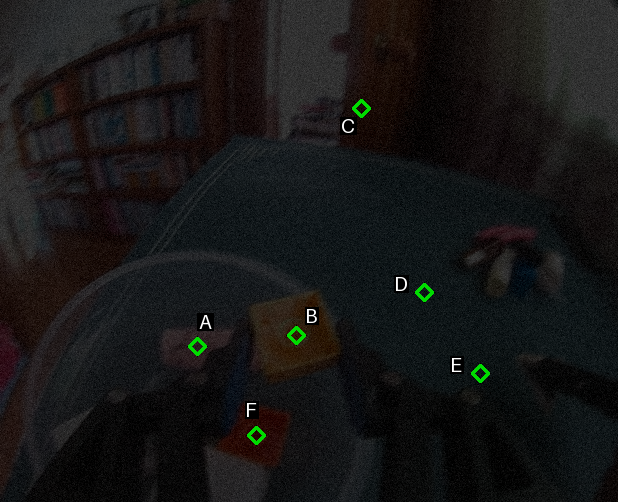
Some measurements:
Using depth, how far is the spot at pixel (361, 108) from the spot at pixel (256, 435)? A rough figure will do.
21 inches.
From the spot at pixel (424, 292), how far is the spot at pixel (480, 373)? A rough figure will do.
4 inches.
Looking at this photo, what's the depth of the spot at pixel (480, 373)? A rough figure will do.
7 inches.
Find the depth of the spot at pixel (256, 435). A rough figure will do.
5 inches.
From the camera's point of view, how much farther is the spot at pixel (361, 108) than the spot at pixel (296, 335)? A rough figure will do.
14 inches.
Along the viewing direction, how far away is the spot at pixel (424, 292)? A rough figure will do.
9 inches.
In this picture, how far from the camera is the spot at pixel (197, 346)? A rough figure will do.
6 inches.
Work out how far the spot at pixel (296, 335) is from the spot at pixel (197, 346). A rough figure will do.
3 inches.
